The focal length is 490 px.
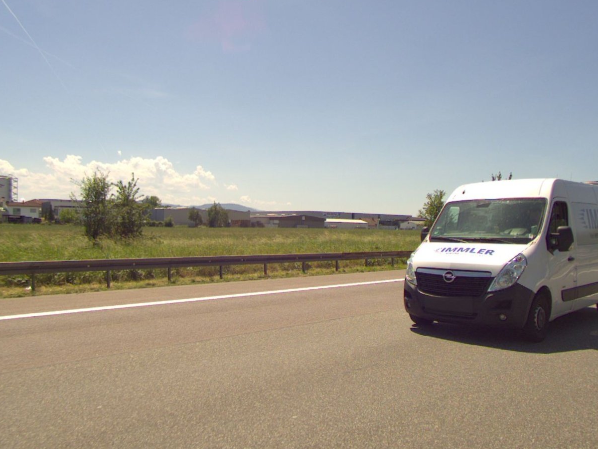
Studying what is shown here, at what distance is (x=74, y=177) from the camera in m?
19.2

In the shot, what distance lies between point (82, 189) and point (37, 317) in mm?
12683

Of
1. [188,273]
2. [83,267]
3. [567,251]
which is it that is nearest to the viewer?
[567,251]

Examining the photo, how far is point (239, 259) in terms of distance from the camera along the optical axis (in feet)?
54.0

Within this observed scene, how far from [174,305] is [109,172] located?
12.1 meters

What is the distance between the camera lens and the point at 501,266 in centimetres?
737

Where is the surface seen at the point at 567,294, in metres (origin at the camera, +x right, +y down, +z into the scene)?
(4.10, 1.03, 8.02)

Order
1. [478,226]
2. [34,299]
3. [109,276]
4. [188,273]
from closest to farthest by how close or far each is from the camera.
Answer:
[478,226] < [34,299] < [109,276] < [188,273]

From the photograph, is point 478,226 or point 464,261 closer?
point 464,261

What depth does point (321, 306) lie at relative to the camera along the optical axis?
10.1 metres

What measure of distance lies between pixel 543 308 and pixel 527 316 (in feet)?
1.43

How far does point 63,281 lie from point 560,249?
493 inches

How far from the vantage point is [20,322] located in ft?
25.5

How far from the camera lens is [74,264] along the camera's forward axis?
41.0 feet

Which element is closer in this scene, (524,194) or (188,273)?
(524,194)

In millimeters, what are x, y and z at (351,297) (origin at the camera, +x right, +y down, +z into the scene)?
(1197, 1646, 11827)

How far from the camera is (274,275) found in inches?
675

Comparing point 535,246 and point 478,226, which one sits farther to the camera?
point 478,226

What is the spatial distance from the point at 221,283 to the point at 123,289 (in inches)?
118

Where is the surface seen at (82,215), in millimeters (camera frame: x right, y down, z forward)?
(-8941, -357, 19683)

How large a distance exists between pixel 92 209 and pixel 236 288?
382 inches

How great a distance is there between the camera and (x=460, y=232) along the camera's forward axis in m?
8.44

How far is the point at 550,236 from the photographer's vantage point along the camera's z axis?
7.66m
